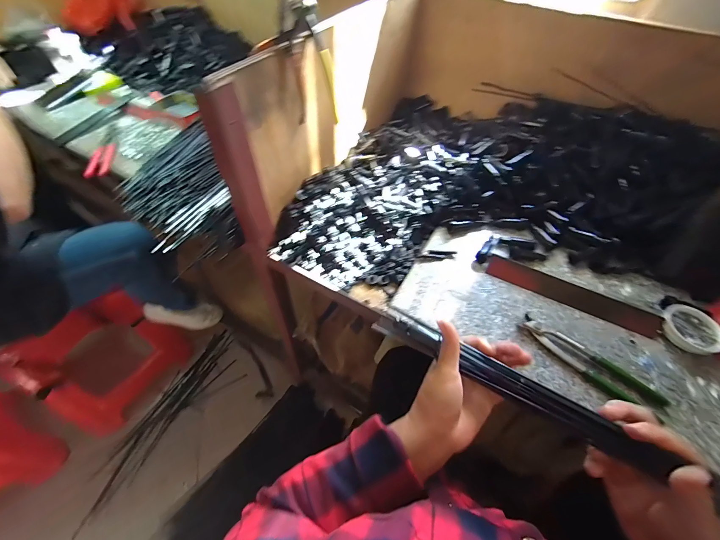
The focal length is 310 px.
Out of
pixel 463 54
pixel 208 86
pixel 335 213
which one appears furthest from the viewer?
pixel 463 54

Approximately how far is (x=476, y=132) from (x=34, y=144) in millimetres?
1431

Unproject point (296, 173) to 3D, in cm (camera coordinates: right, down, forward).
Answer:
(-11.2, -17.2, 55.6)

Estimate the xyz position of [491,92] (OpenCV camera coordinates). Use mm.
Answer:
(319, -429, 757)

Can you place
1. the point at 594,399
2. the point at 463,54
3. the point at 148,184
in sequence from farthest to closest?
the point at 463,54 → the point at 148,184 → the point at 594,399

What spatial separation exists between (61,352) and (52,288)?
0.661 feet

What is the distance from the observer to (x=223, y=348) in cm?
128.5

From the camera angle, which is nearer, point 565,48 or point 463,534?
point 463,534

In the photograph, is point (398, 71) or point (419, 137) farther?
point (398, 71)

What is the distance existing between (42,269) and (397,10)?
3.298 ft

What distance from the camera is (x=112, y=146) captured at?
0.727m

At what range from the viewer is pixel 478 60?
0.731 metres

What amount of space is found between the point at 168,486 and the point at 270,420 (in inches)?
15.98

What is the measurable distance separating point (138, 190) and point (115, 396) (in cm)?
82.7

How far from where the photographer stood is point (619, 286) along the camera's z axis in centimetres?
54.6

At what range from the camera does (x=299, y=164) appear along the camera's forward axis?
0.549 meters

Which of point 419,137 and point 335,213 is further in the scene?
point 419,137

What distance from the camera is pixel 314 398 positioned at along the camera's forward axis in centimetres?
113.8

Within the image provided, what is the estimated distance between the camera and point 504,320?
49.1 centimetres

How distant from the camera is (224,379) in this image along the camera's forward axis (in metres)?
1.250

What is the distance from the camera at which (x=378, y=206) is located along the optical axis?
583 mm

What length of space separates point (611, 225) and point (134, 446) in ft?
4.962

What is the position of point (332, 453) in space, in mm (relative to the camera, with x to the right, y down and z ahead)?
(-30, 199, 339)
